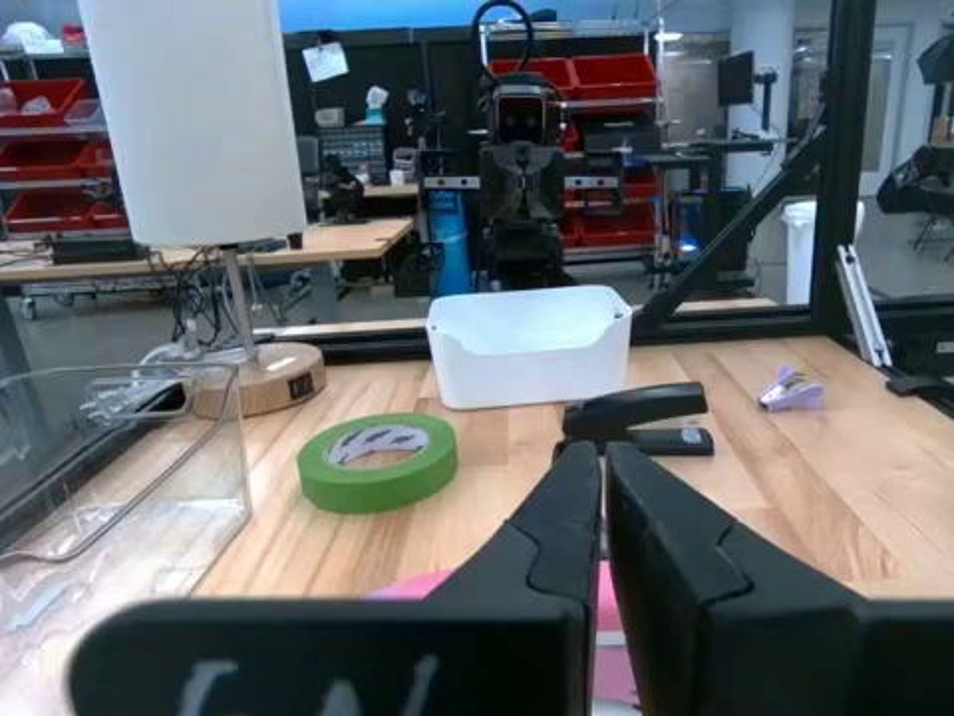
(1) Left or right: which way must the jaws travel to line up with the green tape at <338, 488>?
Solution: Going by the photo, left.
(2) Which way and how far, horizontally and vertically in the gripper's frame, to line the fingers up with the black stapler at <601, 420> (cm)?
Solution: Shift 3.3cm right and 16.5cm down.
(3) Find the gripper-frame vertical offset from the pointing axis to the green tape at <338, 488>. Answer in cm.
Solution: Go 18.0cm down.
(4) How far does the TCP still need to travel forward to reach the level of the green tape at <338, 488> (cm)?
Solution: Roughly 29.7cm.
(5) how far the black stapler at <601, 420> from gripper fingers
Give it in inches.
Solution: About 16.3in straight-line.
